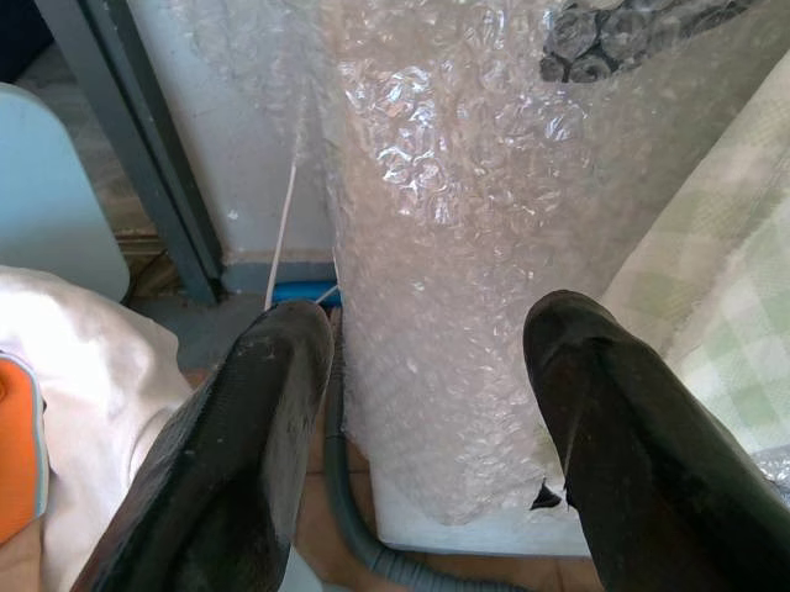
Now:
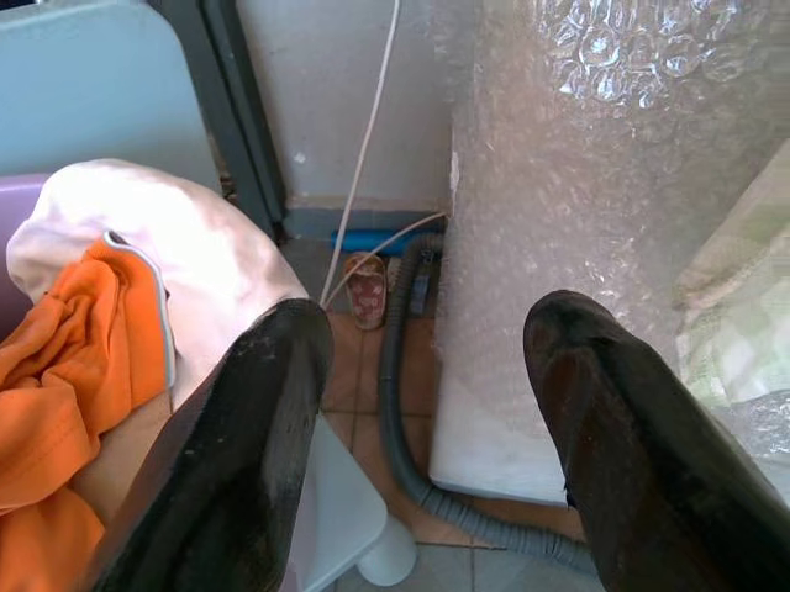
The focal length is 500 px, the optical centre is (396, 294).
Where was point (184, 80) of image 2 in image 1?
[74, 168]
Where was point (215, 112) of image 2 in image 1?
[139, 175]
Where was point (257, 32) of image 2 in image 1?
[179, 95]
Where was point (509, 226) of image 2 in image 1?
[386, 327]
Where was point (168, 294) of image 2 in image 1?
[45, 405]
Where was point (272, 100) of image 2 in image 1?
[199, 160]
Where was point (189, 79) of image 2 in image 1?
[80, 166]
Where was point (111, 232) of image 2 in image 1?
out of view
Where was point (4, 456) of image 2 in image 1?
out of view
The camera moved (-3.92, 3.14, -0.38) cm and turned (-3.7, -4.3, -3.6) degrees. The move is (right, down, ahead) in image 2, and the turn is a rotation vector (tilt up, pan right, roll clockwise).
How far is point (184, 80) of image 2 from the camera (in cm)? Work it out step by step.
Same point in image 1: (74, 168)
Lens distortion: small
Without the rotation = (74, 168) rotated by (3.7, 4.3, 3.6) degrees = (128, 121)
Parallax in x = 128 - 184 = -56 px
Pixels from centre = 128 - 396 = -268 px
Depth = (focal length * move right - pixels from centre * move ahead) / parallax = (500 * (-3.92) - (-268) * (-0.38)) / (-56) = (-1960 - 101.84) / (-56) = -2061.84 / (-56) = 36.8 cm
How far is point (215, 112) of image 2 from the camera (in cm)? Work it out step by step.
Same point in image 1: (139, 175)
Lens distortion: small
Without the rotation = (139, 175) rotated by (3.7, 4.3, 3.6) degrees = (189, 130)
Parallax in x = 189 - 215 = -26 px
Pixels from centre = 189 - 396 = -207 px
Depth = (focal length * move right - pixels from centre * move ahead) / parallax = (500 * (-3.92) - (-207) * (-0.38)) / (-26) = (-1960 - 78.66) / (-26) = -2038.66 / (-26) = 78.4 cm
